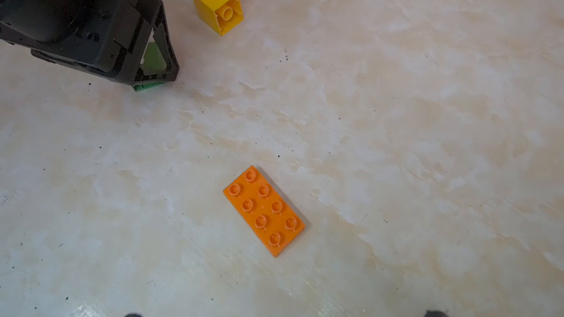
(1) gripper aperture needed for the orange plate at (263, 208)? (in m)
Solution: 0.031
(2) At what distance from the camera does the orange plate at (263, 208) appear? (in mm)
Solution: 245
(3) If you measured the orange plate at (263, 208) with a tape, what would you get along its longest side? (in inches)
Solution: 2.5
